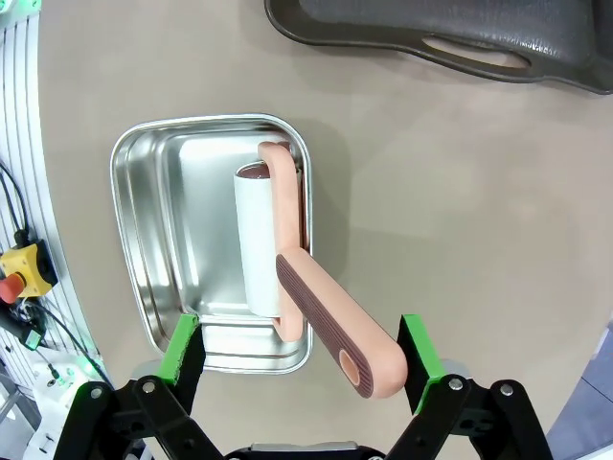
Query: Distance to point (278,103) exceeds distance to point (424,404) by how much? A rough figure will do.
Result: approximately 14 cm
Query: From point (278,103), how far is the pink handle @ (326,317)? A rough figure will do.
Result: approximately 15 cm
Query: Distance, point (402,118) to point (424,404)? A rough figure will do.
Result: approximately 20 cm
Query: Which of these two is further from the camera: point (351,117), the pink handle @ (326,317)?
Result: point (351,117)
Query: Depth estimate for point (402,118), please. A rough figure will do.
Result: approximately 23 cm
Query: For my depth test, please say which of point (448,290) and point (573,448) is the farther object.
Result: point (573,448)
